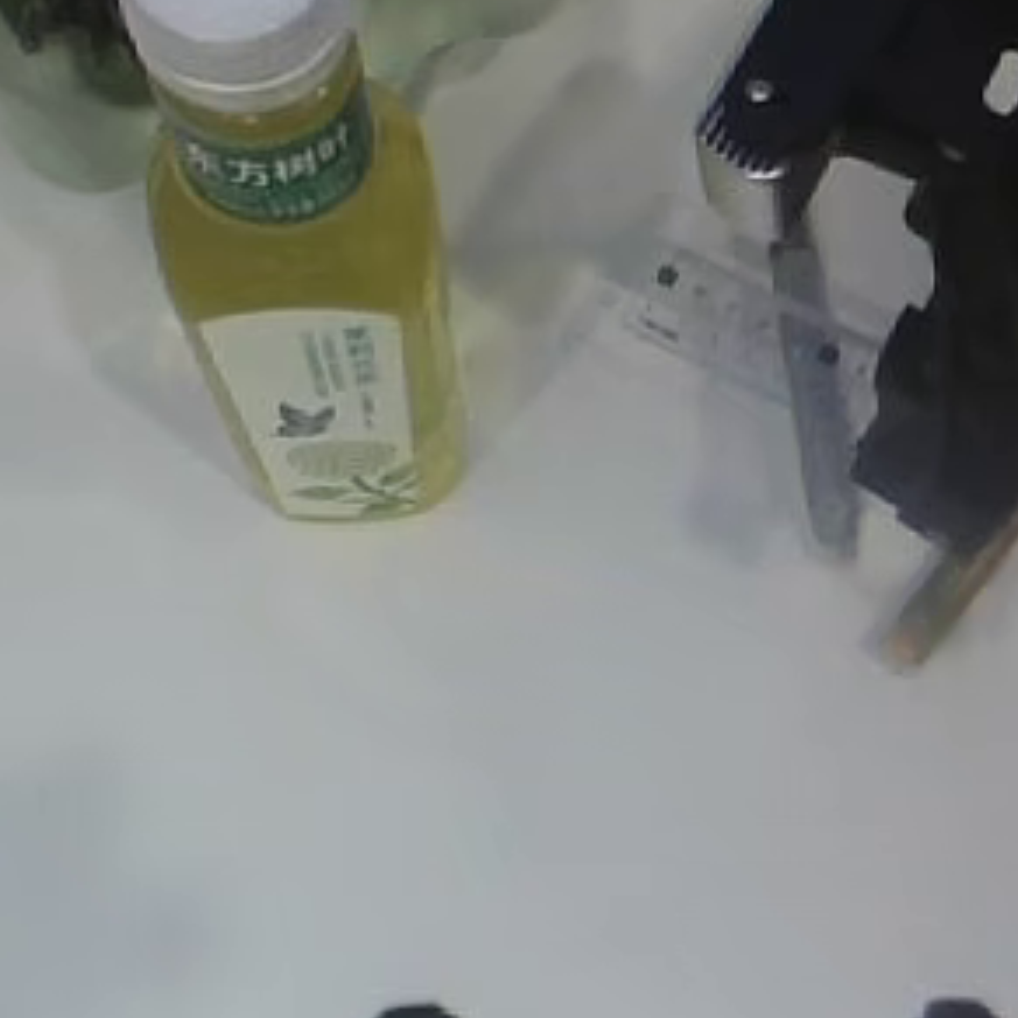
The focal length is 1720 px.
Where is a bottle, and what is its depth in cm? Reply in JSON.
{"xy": [295, 211], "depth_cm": 35.3}
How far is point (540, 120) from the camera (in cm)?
53.5
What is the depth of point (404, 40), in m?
0.534
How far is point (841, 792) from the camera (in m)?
0.479
